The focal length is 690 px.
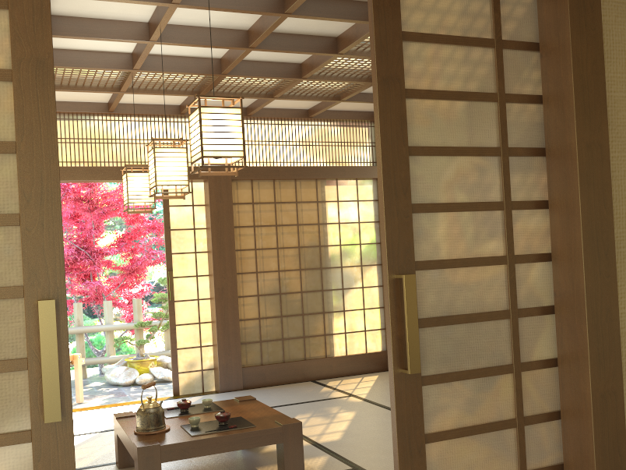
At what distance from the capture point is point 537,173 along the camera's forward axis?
2381 millimetres

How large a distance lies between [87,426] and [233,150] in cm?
361

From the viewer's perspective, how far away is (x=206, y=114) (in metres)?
3.33

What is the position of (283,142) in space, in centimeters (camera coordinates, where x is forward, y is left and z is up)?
(766, 32, 102)

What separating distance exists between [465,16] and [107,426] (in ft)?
15.8

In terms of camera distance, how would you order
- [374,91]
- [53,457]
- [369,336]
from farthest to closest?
[369,336] > [374,91] > [53,457]

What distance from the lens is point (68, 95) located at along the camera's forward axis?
646 centimetres

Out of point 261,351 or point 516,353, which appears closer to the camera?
point 516,353

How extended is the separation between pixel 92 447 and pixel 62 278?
12.8 feet

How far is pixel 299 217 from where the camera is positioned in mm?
7687

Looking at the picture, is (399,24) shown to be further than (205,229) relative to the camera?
No

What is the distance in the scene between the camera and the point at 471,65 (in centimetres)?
229

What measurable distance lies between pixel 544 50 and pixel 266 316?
550 centimetres

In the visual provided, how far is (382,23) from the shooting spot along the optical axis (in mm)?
2154

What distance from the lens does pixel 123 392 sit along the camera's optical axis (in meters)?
8.02

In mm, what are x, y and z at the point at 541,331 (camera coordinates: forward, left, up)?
(2356, -777, -329)

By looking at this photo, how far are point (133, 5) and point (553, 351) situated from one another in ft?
11.3

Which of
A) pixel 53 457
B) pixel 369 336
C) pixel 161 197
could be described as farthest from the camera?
pixel 369 336

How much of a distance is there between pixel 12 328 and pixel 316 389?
18.2ft

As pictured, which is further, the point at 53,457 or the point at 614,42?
the point at 614,42

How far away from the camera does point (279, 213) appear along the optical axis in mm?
7596

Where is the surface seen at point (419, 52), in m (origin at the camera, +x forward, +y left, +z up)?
(2.21, -0.34, 0.58)

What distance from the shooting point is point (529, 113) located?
7.81ft
